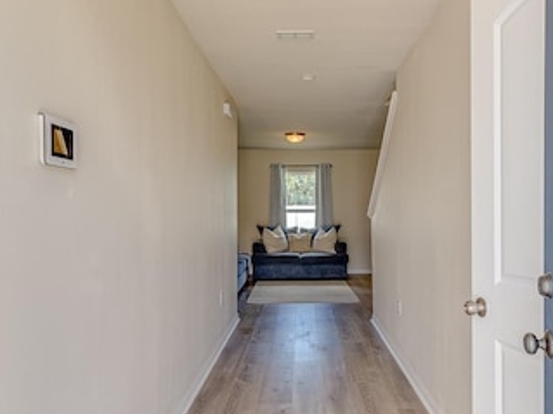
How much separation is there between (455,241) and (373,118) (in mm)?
3971

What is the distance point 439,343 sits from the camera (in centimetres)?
272

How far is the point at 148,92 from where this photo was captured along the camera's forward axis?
234 cm

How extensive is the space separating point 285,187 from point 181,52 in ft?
23.2

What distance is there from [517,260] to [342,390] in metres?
2.19

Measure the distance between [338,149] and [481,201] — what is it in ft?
27.2

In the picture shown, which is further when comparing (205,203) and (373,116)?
(373,116)

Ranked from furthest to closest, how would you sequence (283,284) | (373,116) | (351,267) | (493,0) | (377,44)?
1. (351,267)
2. (283,284)
3. (373,116)
4. (377,44)
5. (493,0)

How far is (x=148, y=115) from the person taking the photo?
2327 millimetres

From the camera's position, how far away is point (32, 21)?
1.36m

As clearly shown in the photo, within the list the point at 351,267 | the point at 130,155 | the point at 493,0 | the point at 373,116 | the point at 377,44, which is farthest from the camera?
the point at 351,267

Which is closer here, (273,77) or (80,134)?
(80,134)

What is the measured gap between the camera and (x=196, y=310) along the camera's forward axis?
3.42 meters

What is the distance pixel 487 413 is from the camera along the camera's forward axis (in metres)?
1.50

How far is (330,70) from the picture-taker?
404 centimetres

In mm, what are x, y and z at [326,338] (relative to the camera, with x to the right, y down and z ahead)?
(471, 1198, 4646)

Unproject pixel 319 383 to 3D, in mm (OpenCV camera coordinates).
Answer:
(302, 1189, 3438)

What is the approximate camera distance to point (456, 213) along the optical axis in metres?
2.42

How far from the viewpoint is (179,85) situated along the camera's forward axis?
117 inches

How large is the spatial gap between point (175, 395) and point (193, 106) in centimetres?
173

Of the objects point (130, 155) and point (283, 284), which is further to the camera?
point (283, 284)

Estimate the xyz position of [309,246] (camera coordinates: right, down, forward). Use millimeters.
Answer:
(635, 733, 9426)

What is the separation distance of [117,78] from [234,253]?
3515 millimetres
